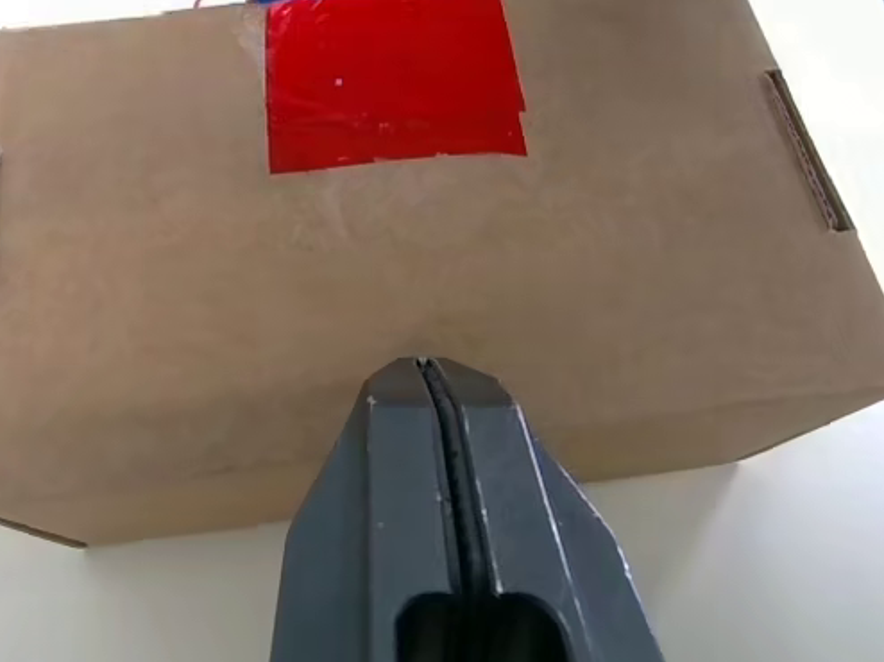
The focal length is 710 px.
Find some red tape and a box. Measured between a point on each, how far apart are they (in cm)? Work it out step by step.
Red tape: pixel (378, 76), depth ~ 11.9 cm
Box: pixel (187, 292), depth ~ 10.9 cm
Gap across the image ~ 4.8 cm
Depth gap = 11.9 - 10.9 = 1.0 cm
Total distance = sqrt(gap across the image**2 + depth gap**2) = sqrt(4.8**2 + 1.0**2) = 4.9 cm
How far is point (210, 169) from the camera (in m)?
0.116
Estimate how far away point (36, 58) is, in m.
0.125
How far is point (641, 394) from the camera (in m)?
0.103
